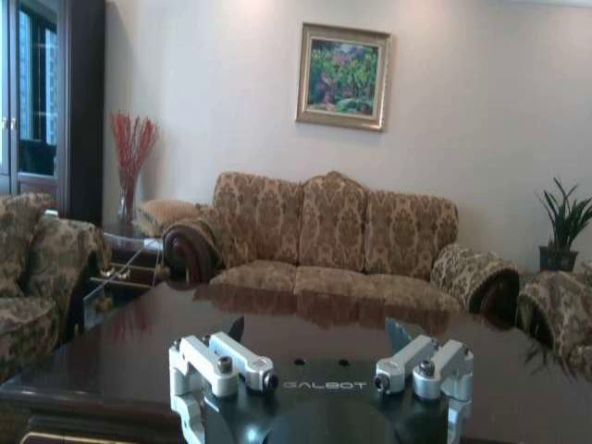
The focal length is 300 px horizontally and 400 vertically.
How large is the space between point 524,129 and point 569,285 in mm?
1549

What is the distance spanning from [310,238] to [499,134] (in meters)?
1.878

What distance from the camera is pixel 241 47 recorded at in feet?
8.939

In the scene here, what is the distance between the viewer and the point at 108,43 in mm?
2766

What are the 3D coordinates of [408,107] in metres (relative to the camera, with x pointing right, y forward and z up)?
(0.998, 2.717, 0.782)

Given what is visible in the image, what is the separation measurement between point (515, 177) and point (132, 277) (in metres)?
3.230

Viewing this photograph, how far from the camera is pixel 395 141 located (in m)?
2.736

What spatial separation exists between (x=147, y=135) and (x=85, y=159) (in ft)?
1.712

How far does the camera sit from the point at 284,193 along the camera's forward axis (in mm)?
2497

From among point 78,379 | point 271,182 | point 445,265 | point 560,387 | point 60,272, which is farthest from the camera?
point 271,182

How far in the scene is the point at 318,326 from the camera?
117.9 cm

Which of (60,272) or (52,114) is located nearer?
(60,272)

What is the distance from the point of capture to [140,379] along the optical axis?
739 mm

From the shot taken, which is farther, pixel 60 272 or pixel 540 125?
pixel 540 125

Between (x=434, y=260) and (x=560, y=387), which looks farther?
(x=434, y=260)

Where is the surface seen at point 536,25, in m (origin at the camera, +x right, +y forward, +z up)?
(2.115, 2.641, 1.307)

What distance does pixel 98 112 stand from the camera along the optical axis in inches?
106.38

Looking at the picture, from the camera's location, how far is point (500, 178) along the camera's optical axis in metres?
2.713

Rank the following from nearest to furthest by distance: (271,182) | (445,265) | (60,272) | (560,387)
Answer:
1. (560,387)
2. (60,272)
3. (445,265)
4. (271,182)

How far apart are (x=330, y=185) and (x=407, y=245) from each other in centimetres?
72.1

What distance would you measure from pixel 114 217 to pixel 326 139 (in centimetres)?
208.5

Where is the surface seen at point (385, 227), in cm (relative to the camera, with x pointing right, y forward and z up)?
(70.5, 243.4, -2.5)

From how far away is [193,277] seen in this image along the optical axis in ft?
6.240
